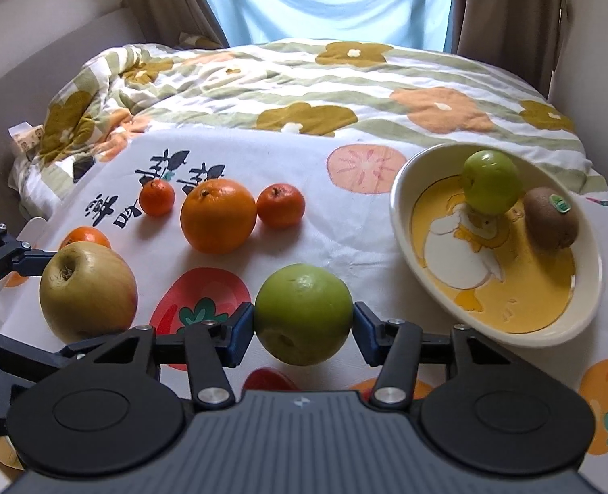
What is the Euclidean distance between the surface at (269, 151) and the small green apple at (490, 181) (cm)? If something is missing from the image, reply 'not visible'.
22.7 cm
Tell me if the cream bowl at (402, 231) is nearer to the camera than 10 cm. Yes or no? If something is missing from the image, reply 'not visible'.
No
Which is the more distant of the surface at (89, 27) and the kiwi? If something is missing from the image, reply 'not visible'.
The surface at (89, 27)
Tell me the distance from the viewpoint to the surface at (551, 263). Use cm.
19.1 cm
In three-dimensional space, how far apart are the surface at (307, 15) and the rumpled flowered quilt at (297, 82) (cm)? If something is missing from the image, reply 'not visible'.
73.1 cm
